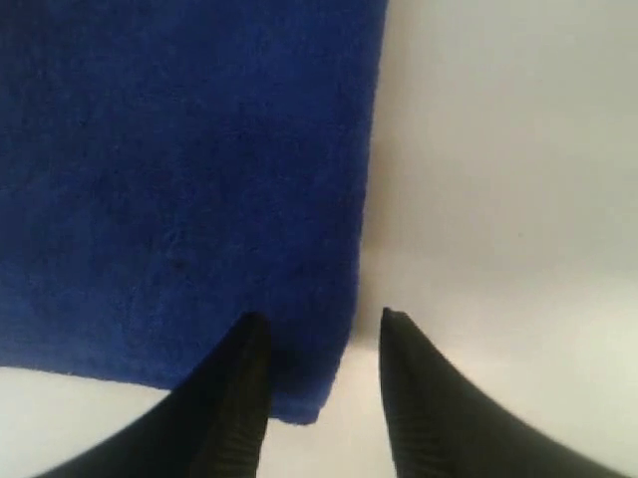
> what in-plane offset gets the end effector aligned with the blue towel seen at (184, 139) in the wrist cam view
(in cm)
3.4 centimeters left, then 4.8 centimeters up
> Camera-to-blue towel range? (in cm)
~11.9 centimeters
